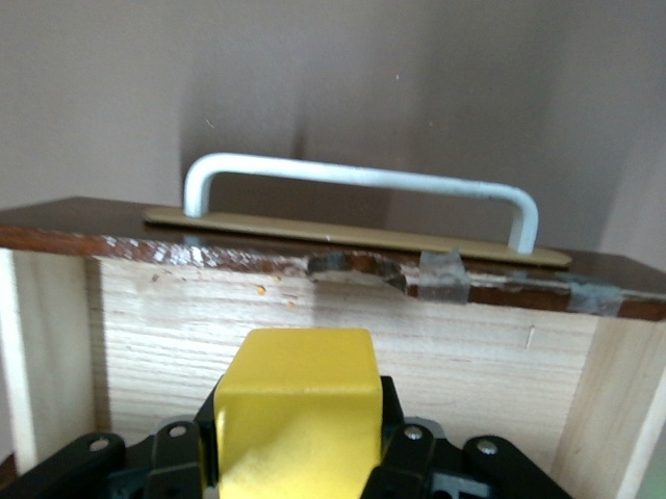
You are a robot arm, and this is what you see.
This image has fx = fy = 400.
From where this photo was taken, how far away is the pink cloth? I can't see the pink cloth here.
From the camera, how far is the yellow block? 11.8 cm
